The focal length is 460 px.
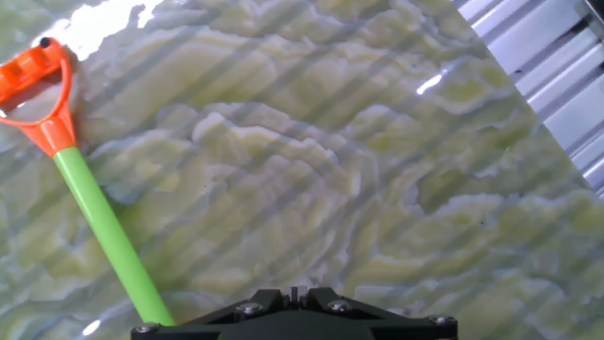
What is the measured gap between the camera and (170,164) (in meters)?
0.384

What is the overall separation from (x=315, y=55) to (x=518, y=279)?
254 millimetres

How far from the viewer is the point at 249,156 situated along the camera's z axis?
384 mm

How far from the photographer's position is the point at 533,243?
388 mm

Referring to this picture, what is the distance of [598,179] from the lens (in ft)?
1.282

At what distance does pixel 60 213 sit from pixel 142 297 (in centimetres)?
10.1

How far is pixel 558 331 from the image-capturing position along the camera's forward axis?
38.8cm

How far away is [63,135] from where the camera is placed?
36.3 centimetres

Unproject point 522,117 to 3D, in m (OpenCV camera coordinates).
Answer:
(0.185, -0.044, 0.388)

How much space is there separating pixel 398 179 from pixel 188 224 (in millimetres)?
179

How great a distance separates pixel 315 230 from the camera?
0.385 m

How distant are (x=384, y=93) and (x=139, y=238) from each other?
23.8cm

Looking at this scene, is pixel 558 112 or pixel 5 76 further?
pixel 558 112

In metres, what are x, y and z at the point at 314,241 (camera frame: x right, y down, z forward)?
(0.010, 0.060, 0.385)

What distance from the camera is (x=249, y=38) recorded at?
385mm

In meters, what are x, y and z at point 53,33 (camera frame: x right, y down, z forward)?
(-0.205, -0.113, 0.382)

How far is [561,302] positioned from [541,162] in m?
0.119

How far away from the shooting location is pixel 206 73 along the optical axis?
15.12 inches

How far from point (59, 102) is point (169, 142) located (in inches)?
3.49
